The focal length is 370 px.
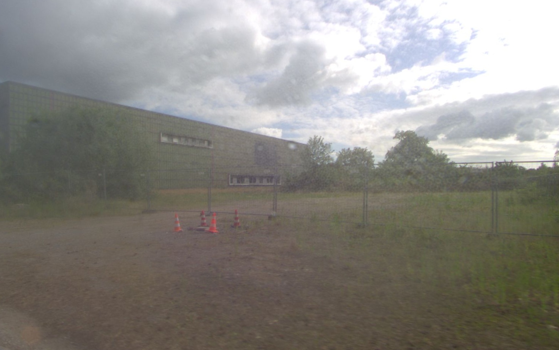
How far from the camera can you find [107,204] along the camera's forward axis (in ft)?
61.9

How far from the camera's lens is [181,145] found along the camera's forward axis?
51806 mm

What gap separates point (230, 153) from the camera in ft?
204

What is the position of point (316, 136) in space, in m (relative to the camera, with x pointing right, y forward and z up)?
(5.30, 53.28, 5.36)

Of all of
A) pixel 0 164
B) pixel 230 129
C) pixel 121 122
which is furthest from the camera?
pixel 230 129

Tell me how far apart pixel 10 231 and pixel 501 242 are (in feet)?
44.2

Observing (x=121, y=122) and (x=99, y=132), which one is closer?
(x=99, y=132)

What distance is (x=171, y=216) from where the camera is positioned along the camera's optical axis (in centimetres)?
1498

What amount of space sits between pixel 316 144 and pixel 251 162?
17.4 meters

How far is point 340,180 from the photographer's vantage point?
2157 inches

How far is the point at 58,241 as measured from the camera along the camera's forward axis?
9182 millimetres

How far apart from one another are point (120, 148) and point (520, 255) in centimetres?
2408

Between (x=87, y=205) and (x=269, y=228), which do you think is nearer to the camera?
(x=269, y=228)

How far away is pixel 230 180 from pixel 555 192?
45.6 m

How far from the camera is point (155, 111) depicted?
4759 cm

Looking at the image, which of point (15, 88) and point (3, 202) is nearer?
point (3, 202)

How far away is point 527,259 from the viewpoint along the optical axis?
7137 millimetres

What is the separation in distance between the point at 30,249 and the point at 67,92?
34647mm

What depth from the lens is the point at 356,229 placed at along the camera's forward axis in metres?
11.0

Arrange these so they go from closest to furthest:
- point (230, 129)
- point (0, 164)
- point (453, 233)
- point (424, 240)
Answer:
point (424, 240) → point (453, 233) → point (0, 164) → point (230, 129)

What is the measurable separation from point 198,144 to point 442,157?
47.5 m

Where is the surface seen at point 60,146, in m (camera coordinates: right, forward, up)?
(-13.81, 22.59, 1.72)

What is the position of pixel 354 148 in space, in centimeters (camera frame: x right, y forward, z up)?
(1627, 8058, 556)
